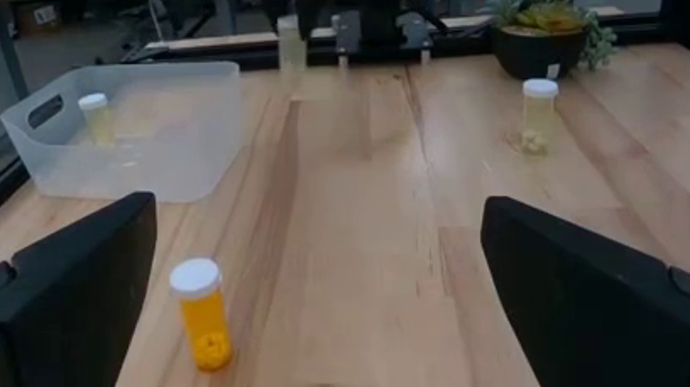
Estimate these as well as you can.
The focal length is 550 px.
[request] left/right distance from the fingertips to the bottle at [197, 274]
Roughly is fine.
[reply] 6 centimetres left, more or less.
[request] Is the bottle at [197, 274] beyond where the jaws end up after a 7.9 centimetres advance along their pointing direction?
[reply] Yes.
